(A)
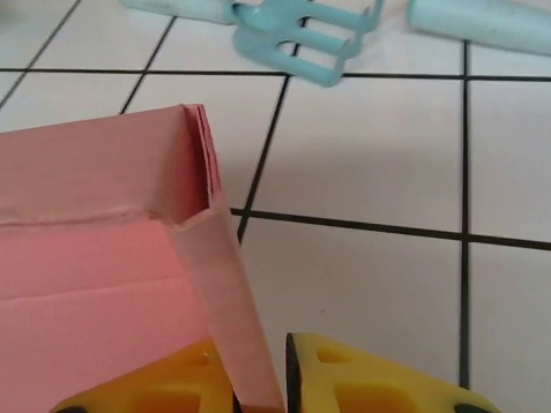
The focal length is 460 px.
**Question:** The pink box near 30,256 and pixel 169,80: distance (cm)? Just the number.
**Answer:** 22.2

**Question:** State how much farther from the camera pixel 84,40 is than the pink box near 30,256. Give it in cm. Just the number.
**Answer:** 24.3

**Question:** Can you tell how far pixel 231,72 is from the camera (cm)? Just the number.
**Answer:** 28.4

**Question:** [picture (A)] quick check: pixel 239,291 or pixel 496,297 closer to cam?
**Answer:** pixel 239,291

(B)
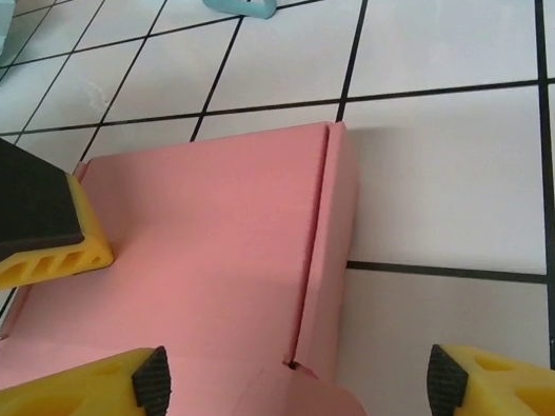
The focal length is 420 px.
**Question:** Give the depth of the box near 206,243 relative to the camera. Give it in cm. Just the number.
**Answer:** 17.3

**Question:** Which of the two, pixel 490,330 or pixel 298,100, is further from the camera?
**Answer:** pixel 298,100

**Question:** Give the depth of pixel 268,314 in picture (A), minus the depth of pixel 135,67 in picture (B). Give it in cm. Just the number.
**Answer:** -16.0

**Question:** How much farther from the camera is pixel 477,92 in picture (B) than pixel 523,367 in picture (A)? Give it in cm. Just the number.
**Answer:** 3.9

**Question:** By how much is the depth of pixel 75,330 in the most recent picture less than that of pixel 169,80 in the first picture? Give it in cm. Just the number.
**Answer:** 11.1

